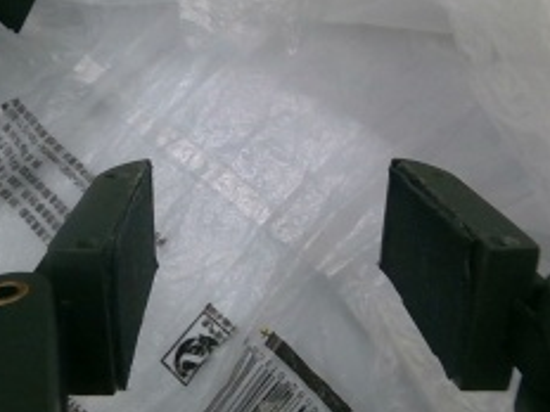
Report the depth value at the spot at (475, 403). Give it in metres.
around 0.130 m

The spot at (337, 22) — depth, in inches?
around 7.6 in

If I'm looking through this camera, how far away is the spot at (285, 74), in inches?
around 7.4 in

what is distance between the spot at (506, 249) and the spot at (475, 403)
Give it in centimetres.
around 7.4 cm

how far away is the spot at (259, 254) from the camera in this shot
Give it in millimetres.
around 157 mm

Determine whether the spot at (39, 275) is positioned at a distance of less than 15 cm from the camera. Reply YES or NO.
YES

